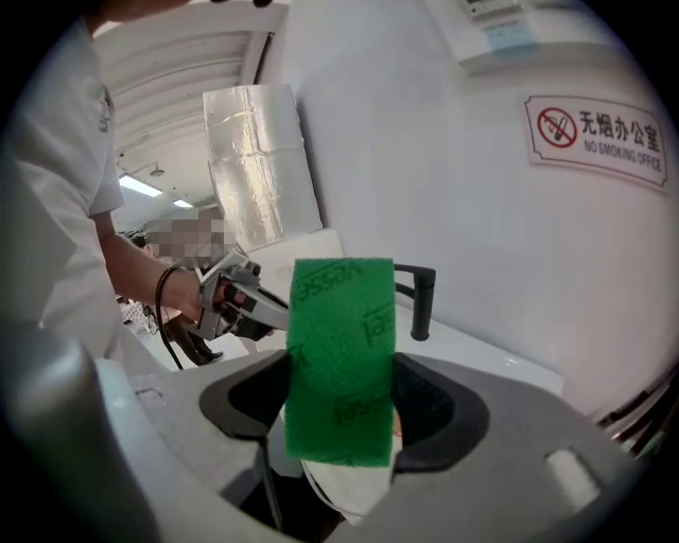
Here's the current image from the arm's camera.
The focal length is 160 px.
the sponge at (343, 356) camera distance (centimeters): 9.8
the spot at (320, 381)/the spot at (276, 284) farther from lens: spot at (276, 284)
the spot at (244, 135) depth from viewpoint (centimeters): 42.9
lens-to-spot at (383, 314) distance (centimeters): 10.2
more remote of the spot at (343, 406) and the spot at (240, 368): spot at (343, 406)
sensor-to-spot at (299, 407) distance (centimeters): 8.9
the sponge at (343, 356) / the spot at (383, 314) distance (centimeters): 3.9
